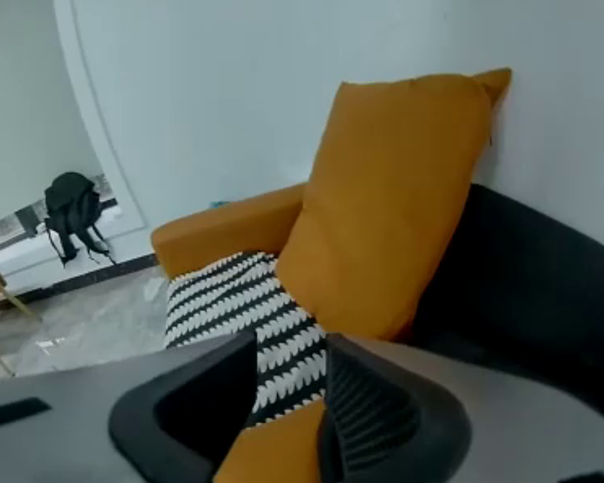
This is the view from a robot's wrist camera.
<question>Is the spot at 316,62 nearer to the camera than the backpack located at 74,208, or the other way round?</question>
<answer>The spot at 316,62.</answer>
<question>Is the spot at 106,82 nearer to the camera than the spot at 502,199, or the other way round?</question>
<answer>The spot at 502,199.</answer>
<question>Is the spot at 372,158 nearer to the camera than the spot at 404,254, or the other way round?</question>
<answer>The spot at 404,254.</answer>
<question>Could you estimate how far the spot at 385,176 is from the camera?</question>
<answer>345 mm.</answer>
